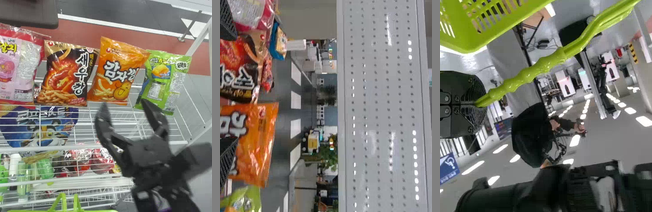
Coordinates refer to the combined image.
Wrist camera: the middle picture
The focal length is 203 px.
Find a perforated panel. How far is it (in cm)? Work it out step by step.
Location: (386, 93)
Endpoints: (337, 89), (428, 88)
Size in the image = sqrt((428 - 337)^2 + (89 - 88)^2) = 91 px
True size: about 19.0 cm
Depth = focal length * true size / size in the image = 203 * 19.0 / 91 = 42.4 cm
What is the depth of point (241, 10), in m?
0.424
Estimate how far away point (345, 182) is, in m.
0.407
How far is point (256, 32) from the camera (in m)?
0.438
